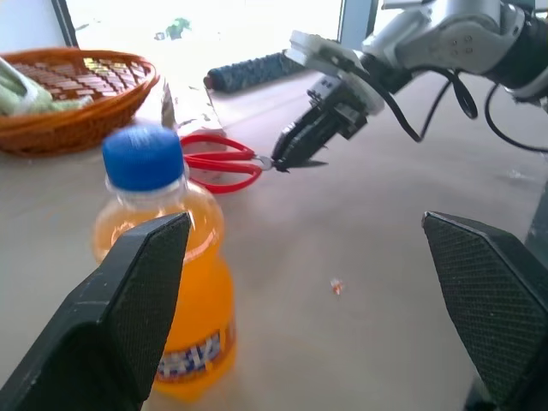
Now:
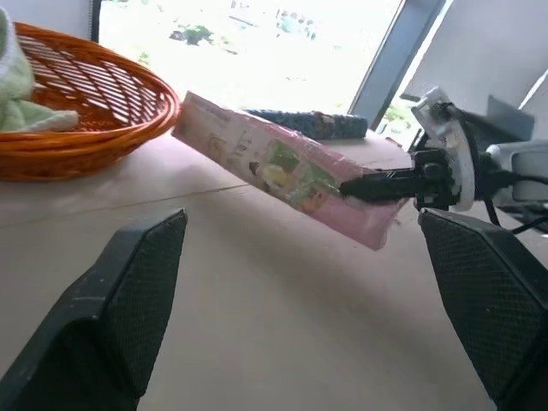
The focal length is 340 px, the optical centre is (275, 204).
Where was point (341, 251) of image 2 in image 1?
hidden
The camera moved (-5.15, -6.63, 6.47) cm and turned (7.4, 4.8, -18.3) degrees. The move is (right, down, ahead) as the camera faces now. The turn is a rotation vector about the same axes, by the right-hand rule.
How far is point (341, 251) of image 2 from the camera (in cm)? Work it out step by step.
Match in image 1: hidden, so can't triangulate
Depth: about 37.8 cm
